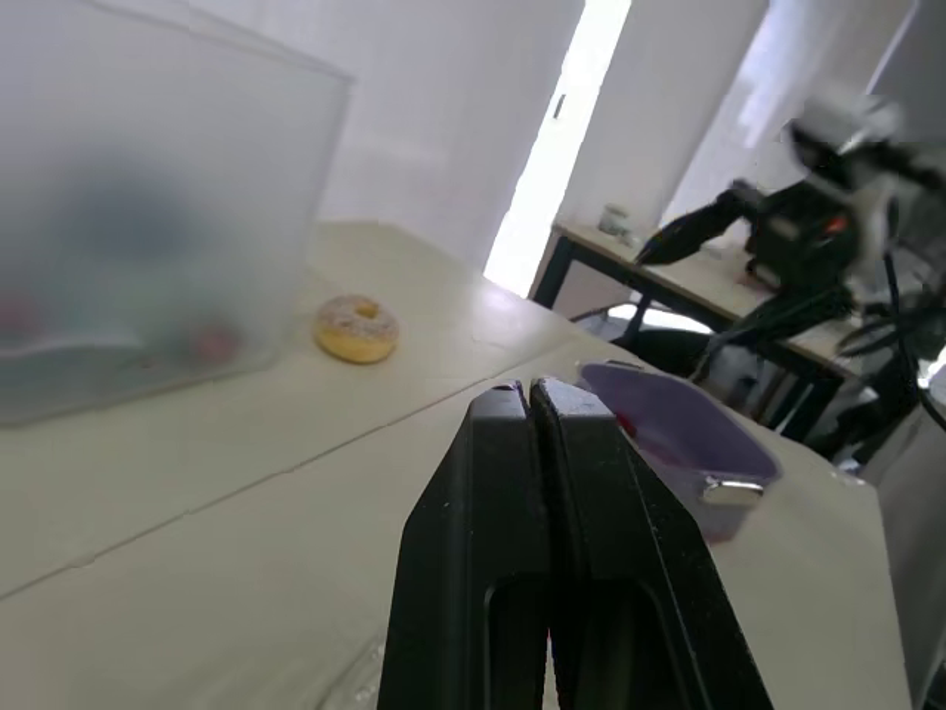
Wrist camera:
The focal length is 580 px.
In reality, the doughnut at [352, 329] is 7.2 cm wide.
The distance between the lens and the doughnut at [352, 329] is 50.0 cm.
